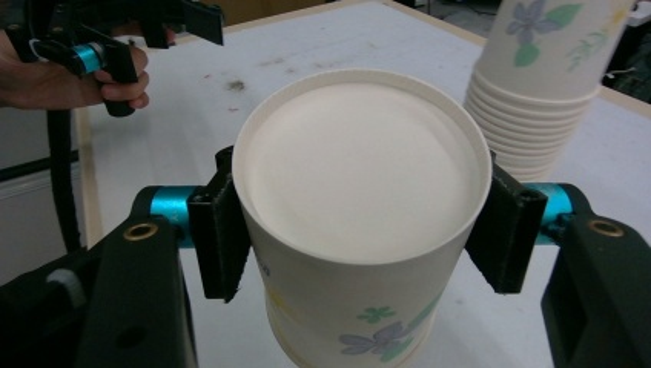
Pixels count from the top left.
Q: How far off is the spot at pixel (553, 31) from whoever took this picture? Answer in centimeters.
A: Roughly 17 cm.
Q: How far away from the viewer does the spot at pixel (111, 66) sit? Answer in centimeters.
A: Roughly 20 cm.
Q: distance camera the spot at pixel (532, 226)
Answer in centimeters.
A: Roughly 8 cm.
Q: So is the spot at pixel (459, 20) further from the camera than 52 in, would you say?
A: Yes.
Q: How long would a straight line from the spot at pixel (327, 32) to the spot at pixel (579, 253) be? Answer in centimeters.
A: Roughly 53 cm.
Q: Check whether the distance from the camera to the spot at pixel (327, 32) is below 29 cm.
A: No.
